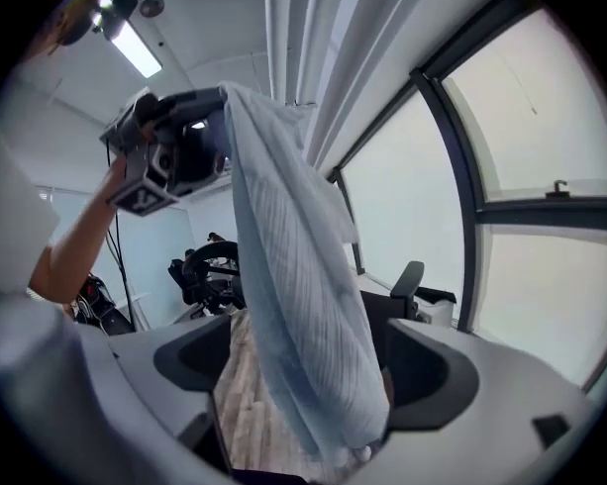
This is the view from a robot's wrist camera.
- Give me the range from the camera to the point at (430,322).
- 65.0 centimeters.
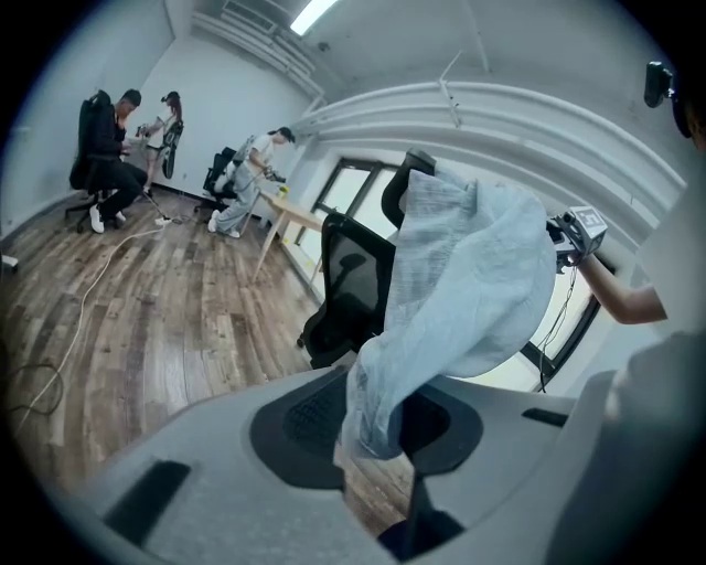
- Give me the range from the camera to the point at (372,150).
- 164.2 centimeters.
